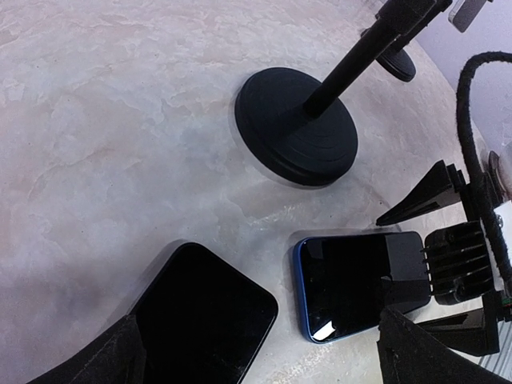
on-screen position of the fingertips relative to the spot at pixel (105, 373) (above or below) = Above.
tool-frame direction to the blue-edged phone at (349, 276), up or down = Down.
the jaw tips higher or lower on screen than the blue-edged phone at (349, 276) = Lower.
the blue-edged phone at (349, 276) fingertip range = 11.0 centimeters.
